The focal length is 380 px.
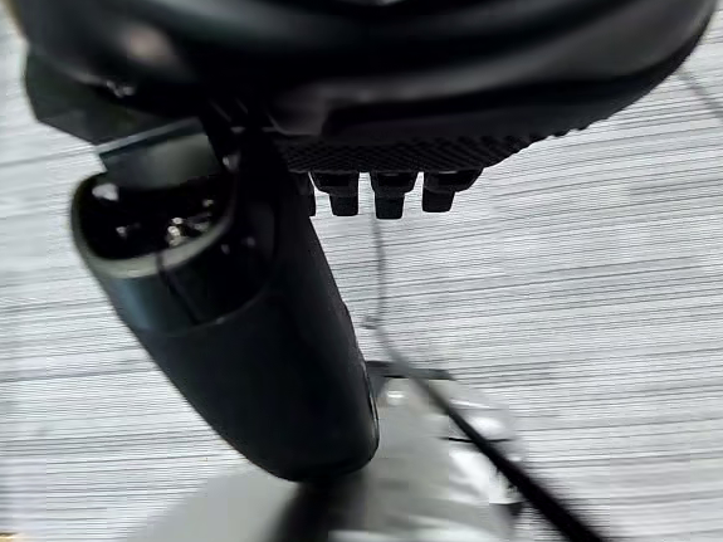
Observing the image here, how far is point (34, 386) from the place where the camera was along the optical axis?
2.453 ft

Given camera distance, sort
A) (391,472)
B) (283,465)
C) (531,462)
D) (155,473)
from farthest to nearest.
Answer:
(155,473) > (531,462) > (391,472) > (283,465)

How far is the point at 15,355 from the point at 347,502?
97.3 cm

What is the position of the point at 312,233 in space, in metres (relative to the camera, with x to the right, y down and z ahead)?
(-0.010, -0.008, 0.077)

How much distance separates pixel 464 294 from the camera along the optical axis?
2.115 ft

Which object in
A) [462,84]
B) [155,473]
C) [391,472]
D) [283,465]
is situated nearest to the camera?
[462,84]

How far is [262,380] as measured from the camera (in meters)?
0.069

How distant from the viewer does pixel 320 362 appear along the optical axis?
7.6cm

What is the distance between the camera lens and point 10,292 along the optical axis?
0.798 metres

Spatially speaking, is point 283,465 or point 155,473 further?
point 155,473

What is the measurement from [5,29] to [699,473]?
1.647 m

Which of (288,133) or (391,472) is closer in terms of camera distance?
(288,133)

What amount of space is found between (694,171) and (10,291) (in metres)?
1.281

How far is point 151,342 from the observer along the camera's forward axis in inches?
2.35

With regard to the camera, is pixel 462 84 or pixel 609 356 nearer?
pixel 462 84

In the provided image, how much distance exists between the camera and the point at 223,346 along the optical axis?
6.2 cm

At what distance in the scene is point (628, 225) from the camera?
609 millimetres

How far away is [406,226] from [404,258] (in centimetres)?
5.7

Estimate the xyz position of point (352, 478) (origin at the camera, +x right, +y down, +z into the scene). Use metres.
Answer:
(-0.002, 0.058, 0.104)

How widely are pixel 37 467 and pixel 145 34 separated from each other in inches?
38.75

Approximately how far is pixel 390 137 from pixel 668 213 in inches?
28.22

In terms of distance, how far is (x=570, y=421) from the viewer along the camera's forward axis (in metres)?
0.574

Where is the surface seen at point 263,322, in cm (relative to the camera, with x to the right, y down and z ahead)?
(-1.6, 0.9, 6.3)
